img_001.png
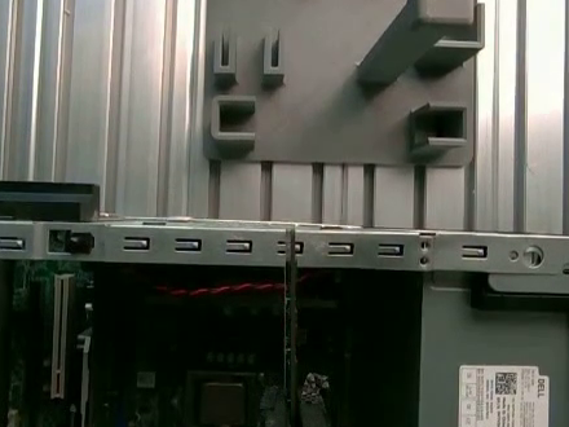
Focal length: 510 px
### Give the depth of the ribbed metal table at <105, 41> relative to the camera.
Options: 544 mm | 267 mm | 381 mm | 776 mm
381 mm

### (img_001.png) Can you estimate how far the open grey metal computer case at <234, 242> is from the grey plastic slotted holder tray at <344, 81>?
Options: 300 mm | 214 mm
214 mm

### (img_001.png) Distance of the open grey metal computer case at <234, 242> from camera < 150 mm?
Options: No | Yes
No

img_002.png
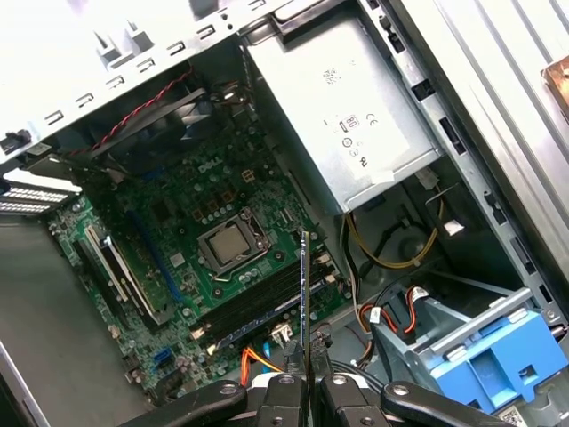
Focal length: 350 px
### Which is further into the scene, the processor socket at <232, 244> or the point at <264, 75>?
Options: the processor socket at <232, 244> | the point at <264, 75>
the processor socket at <232, 244>

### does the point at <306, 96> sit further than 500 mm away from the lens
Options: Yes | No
No

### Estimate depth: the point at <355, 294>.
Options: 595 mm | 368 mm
368 mm

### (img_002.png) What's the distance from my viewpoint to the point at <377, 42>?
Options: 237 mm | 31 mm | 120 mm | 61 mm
237 mm

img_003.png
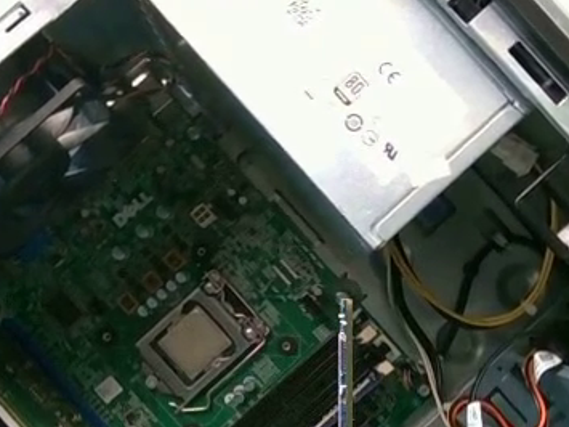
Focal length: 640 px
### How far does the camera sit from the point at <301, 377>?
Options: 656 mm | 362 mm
362 mm

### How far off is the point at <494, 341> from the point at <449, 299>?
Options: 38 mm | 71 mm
38 mm

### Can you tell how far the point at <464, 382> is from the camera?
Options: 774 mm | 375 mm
375 mm

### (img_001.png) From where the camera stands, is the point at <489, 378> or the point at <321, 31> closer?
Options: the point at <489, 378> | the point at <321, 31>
the point at <489, 378>

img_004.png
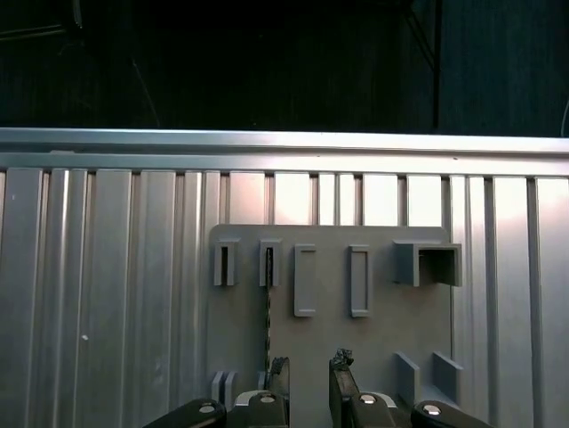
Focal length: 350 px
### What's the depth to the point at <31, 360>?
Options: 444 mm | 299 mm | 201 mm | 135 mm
299 mm

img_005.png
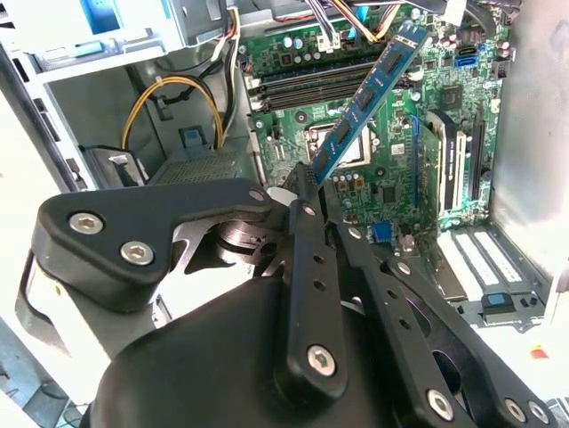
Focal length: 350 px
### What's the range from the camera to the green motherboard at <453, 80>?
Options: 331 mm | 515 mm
331 mm

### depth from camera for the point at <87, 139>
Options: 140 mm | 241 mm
241 mm

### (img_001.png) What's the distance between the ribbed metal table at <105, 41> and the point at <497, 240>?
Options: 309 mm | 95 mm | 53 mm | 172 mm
309 mm

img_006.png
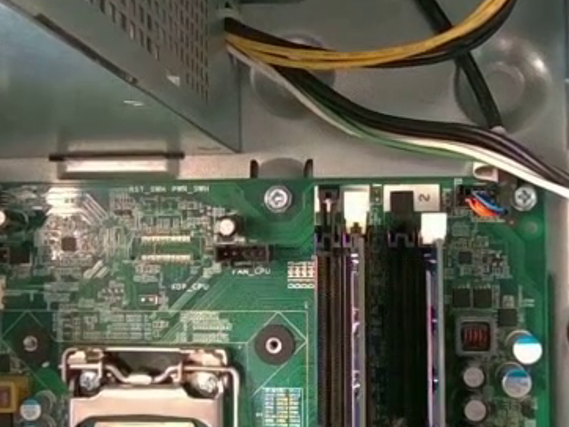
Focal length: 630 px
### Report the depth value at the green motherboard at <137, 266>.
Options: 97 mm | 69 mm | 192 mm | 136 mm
192 mm

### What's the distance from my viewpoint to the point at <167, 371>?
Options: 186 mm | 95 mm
186 mm

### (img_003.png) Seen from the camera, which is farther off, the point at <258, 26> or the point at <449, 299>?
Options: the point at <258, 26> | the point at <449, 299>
the point at <449, 299>

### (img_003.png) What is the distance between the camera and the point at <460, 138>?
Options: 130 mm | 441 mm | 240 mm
240 mm

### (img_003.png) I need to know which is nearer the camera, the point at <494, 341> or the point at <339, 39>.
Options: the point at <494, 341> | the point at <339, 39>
the point at <339, 39>

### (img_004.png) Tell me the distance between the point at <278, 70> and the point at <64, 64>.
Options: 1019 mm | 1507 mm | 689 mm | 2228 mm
689 mm

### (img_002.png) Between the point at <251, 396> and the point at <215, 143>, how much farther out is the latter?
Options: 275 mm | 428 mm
275 mm

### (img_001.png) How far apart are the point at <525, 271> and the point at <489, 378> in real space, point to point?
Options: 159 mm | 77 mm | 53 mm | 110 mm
53 mm

